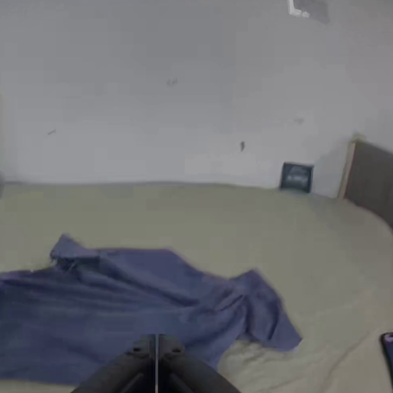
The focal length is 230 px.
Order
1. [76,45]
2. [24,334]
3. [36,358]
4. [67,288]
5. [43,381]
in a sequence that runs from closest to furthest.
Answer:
[43,381] → [36,358] → [24,334] → [67,288] → [76,45]

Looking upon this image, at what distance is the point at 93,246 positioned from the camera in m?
0.53

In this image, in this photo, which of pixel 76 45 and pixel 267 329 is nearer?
pixel 267 329

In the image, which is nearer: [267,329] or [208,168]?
[267,329]

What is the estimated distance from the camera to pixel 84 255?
440 millimetres

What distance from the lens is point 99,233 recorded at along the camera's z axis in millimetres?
590

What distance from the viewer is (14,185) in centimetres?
102.2

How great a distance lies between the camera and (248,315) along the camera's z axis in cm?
34.5

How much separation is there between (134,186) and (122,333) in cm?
77.6

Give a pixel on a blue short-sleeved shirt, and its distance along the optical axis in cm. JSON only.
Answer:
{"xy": [105, 305], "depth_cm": 34.0}

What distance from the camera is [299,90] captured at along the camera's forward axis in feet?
3.27

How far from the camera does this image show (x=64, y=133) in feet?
3.39

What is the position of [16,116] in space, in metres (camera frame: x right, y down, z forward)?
(-0.969, -0.510, 0.969)

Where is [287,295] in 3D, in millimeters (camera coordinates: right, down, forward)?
(195, 194, 423)

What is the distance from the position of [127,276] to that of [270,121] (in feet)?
3.18

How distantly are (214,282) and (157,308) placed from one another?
4.93 inches

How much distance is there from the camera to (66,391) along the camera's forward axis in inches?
7.52

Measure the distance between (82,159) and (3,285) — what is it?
2.813ft
